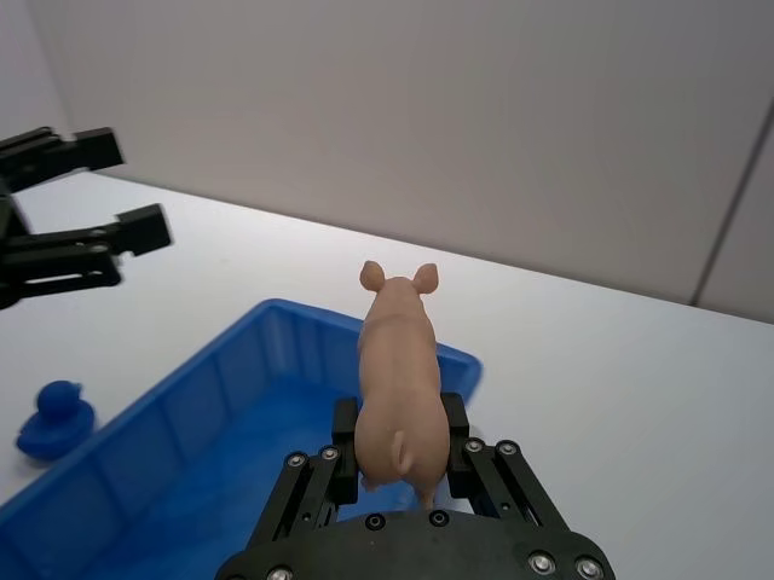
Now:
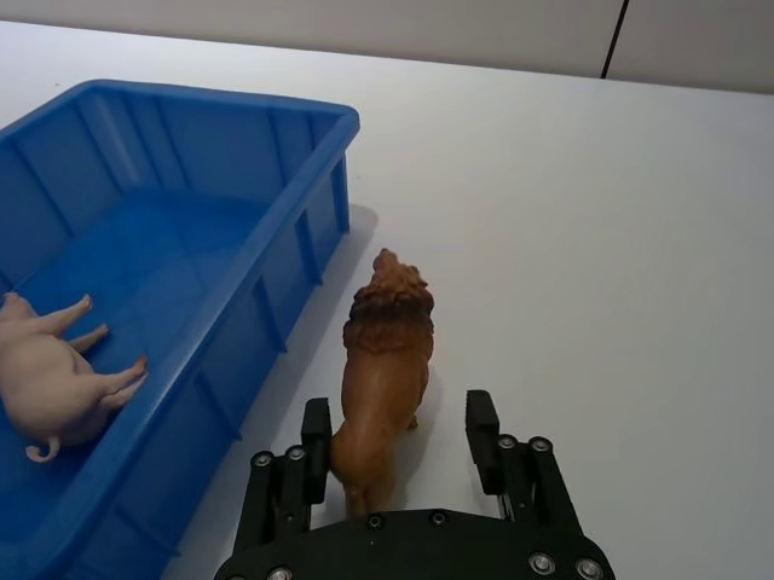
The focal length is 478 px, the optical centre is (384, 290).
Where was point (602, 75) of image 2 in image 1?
[692, 302]
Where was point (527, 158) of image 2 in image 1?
[621, 389]
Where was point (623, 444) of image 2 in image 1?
out of view
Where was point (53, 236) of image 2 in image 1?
[221, 421]
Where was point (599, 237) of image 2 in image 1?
[692, 492]
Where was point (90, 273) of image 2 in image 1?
[243, 459]
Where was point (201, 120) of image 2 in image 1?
[350, 342]
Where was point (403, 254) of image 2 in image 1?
hidden
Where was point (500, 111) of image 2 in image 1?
[595, 332]
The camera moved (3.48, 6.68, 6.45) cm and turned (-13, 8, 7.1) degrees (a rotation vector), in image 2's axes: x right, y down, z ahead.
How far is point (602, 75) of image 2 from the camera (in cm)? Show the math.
Match in image 1: (692, 302)
Lens distortion: small
With the camera's turn undone = (692, 302) rotated by (13, -8, -7.1) degrees = (604, 163)
Shift in y = 163 - 75 = 88 px
Pixels from centre = 163 - 290 = -127 px
Depth = (focal length * move down - pixels from centre * move ahead) / shift = (478 * 6.68 - (-127) * 6.45) / 88 = (3193.04 - (-819.15)) / 88 = 4012.19 / 88 = 45.6 cm
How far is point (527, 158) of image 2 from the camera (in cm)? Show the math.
Match in image 1: (621, 389)
Lens distortion: small
With the camera's turn undone = (621, 389) rotated by (13, -8, -7.1) degrees = (543, 253)
Shift in y = 253 - 158 = 95 px
Pixels from centre = 253 - 290 = -37 px
Depth = (focal length * move down - pixels from centre * move ahead) / shift = (478 * 6.68 - (-37) * 6.45) / 95 = (3193.04 - (-238.65)) / 95 = 3431.69 / 95 = 36.1 cm
